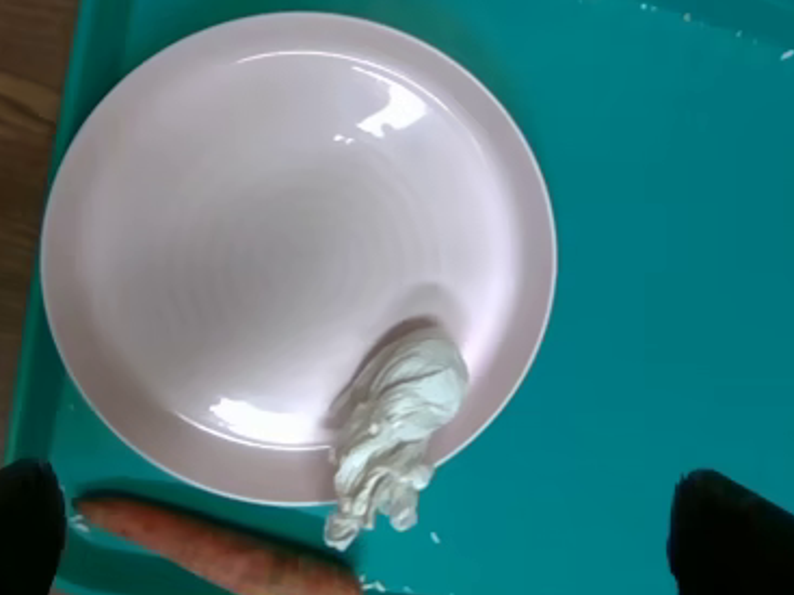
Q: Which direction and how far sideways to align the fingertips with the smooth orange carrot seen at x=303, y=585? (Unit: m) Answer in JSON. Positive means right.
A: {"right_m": -0.026}
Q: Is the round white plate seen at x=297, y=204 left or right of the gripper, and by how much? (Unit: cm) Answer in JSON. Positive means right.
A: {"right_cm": -2.7}
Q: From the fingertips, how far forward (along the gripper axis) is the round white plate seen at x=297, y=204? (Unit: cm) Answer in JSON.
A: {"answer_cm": 17.6}
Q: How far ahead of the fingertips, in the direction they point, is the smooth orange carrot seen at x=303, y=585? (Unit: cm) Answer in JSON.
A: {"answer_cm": 12.7}
